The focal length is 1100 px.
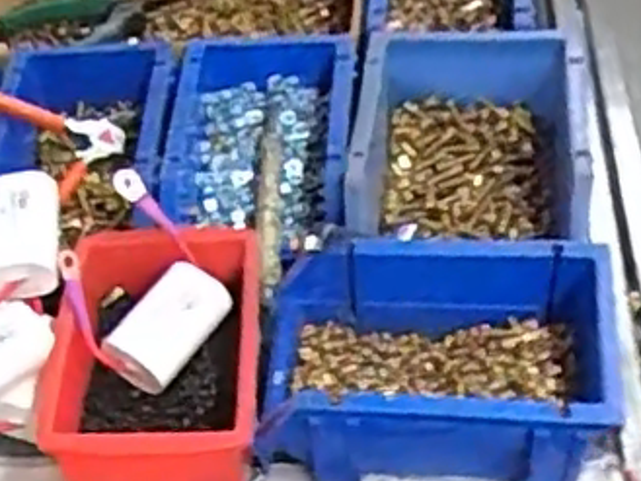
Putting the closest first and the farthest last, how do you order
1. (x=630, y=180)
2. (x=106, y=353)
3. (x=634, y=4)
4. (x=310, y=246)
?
(x=310, y=246)
(x=106, y=353)
(x=630, y=180)
(x=634, y=4)

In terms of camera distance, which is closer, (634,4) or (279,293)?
(279,293)

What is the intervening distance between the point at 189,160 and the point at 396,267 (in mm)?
188

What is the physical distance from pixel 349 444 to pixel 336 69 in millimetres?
252

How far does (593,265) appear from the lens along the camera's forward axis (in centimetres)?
51.9

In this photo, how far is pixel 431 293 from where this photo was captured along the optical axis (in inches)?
21.17

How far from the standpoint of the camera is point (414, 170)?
0.656 meters

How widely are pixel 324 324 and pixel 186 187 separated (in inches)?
5.25

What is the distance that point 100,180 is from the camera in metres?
0.641

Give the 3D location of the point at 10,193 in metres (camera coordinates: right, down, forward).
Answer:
(-0.160, -0.024, 0.568)

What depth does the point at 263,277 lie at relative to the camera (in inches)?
21.90

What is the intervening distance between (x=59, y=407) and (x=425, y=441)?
7.31 inches

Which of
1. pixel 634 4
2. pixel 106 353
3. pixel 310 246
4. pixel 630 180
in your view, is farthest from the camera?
pixel 634 4

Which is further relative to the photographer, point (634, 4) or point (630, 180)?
point (634, 4)

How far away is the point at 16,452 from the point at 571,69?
14.40 inches

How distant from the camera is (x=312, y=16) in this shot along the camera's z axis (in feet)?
2.676

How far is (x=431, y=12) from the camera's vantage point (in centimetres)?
77.0

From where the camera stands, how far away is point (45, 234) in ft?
1.852

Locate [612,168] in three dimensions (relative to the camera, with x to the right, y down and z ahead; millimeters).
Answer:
(186, -45, 725)

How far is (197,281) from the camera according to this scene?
0.551m

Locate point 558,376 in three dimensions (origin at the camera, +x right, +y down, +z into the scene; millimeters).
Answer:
(110, 64, 514)

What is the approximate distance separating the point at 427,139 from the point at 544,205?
3.46 inches

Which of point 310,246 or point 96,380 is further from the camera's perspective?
point 96,380
